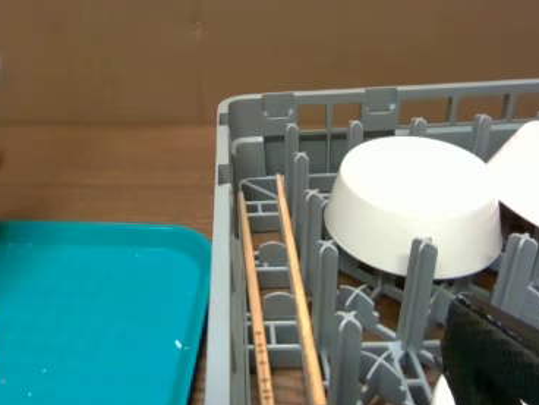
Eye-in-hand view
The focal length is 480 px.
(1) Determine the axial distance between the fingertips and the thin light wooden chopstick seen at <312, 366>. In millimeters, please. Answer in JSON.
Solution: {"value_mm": 108}
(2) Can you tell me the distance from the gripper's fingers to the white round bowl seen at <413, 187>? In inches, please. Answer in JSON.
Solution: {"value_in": 9.3}
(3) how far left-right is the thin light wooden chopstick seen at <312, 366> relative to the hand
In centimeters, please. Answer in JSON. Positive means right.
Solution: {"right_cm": 5.1}
